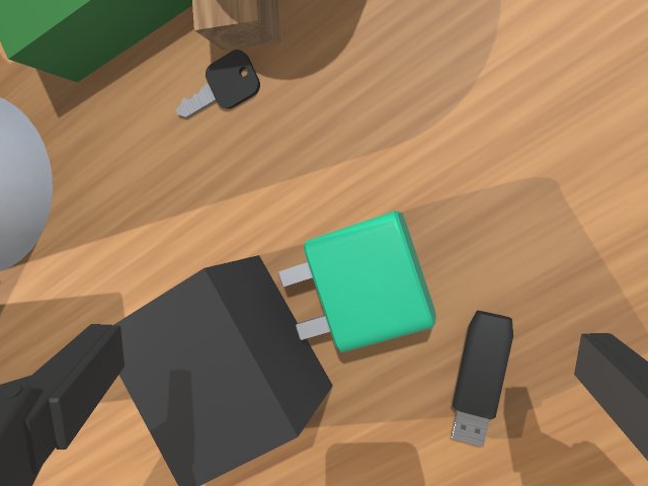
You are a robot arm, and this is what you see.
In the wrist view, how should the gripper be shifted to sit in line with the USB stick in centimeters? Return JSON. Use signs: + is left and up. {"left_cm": -5.3, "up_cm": -4.5}
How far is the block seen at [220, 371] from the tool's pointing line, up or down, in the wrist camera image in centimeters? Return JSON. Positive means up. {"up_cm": -3.2}
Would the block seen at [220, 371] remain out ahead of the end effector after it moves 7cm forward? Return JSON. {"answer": false}
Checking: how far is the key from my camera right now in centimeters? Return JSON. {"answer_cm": 22.0}
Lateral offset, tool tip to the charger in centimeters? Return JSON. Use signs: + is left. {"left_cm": -0.9}
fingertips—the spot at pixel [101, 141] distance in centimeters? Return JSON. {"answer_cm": 17.3}
